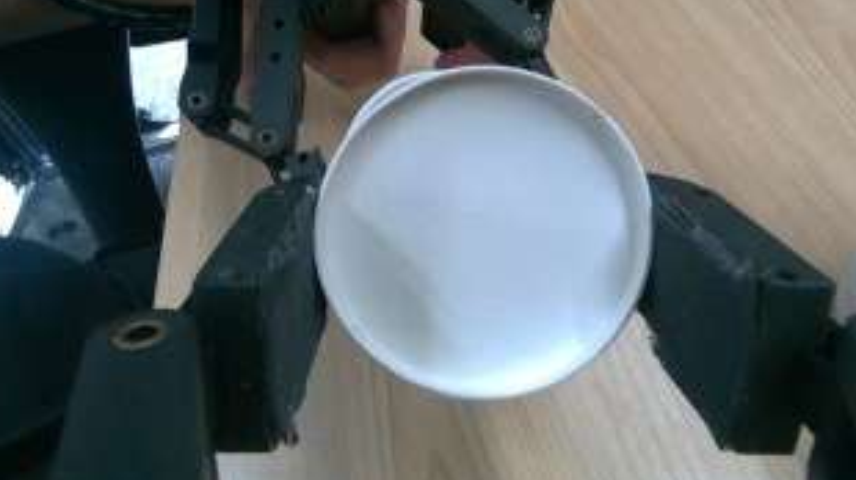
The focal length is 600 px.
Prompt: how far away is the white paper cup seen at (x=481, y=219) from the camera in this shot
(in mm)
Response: Roughly 93 mm.

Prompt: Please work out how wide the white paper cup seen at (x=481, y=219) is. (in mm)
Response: Roughly 51 mm.

